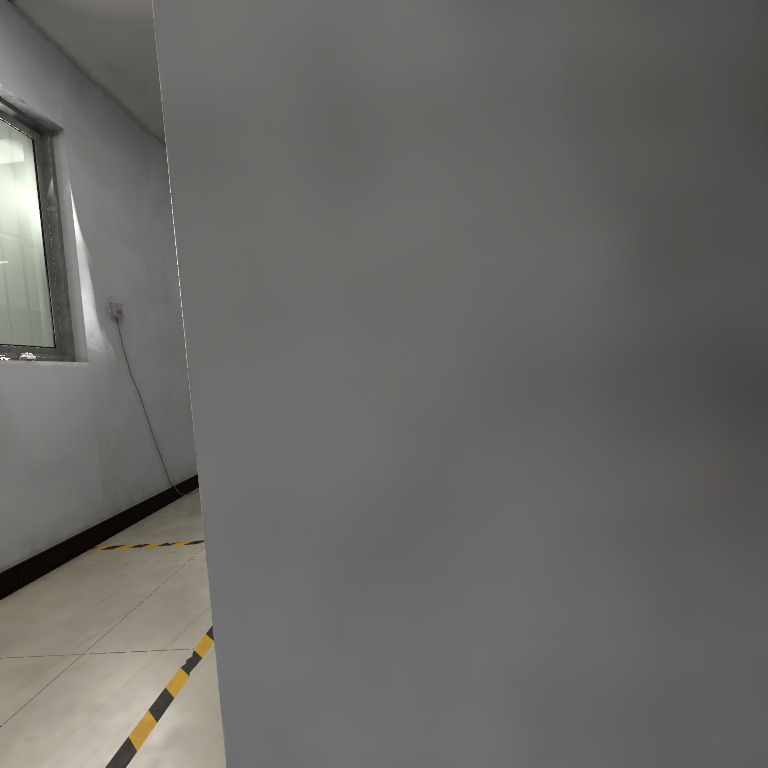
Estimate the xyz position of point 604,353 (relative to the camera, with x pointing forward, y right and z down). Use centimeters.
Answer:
(33.6, 17.9, -2.5)

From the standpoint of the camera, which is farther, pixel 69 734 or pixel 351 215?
pixel 69 734

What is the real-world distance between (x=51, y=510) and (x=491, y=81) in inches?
97.99

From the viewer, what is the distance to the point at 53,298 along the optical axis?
87.37 inches

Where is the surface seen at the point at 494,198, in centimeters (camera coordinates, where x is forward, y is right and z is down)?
(33.7, 9.0, -15.1)

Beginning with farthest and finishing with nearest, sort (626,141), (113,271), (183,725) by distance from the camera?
(113,271) > (183,725) > (626,141)

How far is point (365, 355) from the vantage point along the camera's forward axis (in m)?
0.35

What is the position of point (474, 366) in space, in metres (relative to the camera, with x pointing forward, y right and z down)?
(0.342, 0.075, -0.014)

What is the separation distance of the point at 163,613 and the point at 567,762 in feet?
5.13

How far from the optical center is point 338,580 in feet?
1.16

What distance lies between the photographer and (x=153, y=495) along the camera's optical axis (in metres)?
2.75

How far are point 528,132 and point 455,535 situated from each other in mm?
335

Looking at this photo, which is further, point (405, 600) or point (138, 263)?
point (138, 263)

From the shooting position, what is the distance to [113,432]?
2427 millimetres

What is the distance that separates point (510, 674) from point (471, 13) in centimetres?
54.4

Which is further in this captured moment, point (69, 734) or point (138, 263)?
point (138, 263)

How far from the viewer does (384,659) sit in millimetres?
354

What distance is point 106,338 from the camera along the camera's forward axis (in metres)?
2.43

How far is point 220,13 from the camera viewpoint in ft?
1.13

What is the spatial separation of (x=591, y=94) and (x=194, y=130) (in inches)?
12.82

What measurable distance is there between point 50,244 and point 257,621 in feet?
8.83

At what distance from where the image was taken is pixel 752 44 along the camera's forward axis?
1.059 ft

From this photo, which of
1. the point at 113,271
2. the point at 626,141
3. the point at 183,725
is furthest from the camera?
the point at 113,271
